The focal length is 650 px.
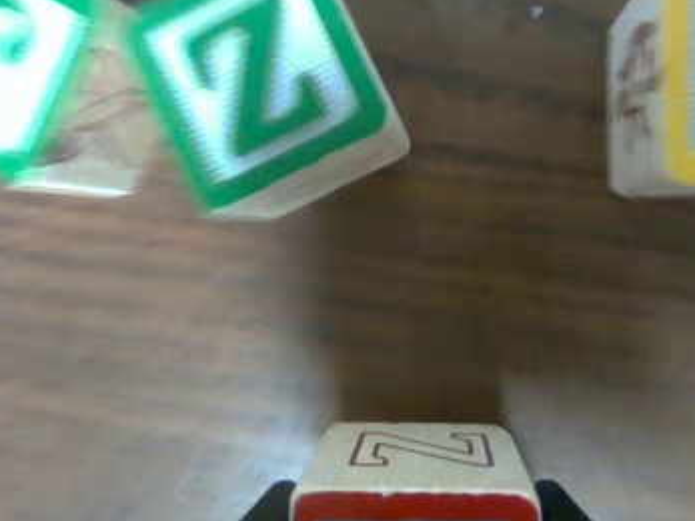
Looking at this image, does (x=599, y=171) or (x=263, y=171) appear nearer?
(x=263, y=171)

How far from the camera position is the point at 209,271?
0.411ft

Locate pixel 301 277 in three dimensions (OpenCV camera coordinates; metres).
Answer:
(-0.008, 0.003, 0.122)

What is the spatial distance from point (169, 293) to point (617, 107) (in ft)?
0.286

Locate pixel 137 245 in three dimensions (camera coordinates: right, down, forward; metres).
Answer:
(-0.040, -0.003, 0.128)

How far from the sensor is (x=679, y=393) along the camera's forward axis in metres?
0.110

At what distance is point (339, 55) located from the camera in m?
0.088

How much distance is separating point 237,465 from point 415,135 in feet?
0.233

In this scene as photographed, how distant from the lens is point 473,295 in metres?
0.116

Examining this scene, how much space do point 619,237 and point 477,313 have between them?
0.028 metres

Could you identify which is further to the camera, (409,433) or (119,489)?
(119,489)

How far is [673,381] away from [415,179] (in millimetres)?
59

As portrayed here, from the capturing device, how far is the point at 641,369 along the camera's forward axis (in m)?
0.111

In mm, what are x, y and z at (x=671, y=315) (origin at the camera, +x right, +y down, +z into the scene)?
(57, 10, 110)

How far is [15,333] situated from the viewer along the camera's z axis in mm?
133

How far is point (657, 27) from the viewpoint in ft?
0.270

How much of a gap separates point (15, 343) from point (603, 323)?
113 millimetres

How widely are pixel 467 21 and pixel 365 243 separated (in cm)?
4.3

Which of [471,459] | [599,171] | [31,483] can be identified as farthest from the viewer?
[31,483]

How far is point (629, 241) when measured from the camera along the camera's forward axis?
11.1 cm

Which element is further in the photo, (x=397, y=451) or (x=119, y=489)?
(x=119, y=489)

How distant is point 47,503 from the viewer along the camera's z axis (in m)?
0.134

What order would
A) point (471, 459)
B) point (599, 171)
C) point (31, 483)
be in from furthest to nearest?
point (31, 483) > point (599, 171) > point (471, 459)
